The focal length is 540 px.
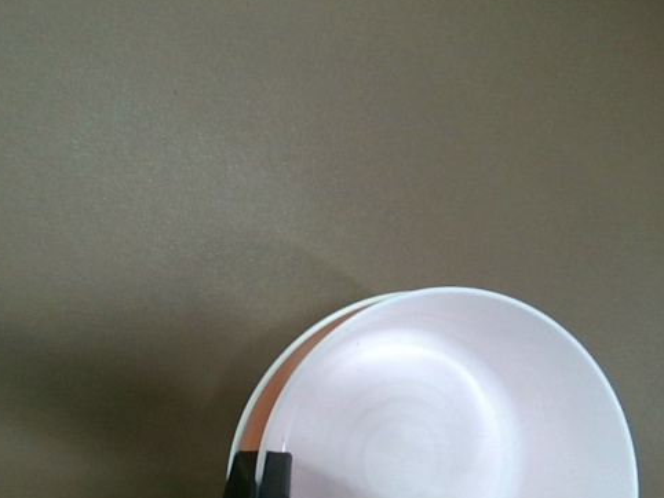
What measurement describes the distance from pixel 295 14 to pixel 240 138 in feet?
0.17

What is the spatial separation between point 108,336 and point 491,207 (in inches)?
6.15

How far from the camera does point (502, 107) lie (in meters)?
0.22

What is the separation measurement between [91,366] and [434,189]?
146mm

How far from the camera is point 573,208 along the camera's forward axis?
23.1 centimetres

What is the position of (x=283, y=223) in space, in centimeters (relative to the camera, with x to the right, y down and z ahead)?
(-1.9, -0.9, 20.0)

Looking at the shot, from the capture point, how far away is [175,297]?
0.19 meters

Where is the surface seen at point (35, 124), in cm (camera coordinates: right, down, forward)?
(-10.3, -4.3, 18.0)

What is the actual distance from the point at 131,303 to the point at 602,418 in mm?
161

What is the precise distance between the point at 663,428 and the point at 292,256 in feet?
0.60

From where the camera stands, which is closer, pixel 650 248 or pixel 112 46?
pixel 112 46

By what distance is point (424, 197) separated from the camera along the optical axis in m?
0.21

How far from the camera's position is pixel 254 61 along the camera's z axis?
200 millimetres

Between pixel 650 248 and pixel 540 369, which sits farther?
pixel 650 248

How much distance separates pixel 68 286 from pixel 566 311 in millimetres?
197

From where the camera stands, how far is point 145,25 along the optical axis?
190mm

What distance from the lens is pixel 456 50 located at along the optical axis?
220 mm

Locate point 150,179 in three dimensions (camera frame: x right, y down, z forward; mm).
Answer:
(-65, -25, 189)

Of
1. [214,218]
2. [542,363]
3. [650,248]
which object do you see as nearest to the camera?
[542,363]

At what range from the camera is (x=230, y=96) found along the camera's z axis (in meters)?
0.20

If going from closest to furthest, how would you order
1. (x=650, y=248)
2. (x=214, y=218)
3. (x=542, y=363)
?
(x=542, y=363), (x=214, y=218), (x=650, y=248)

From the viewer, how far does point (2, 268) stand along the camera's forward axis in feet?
0.58

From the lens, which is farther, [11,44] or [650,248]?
[650,248]
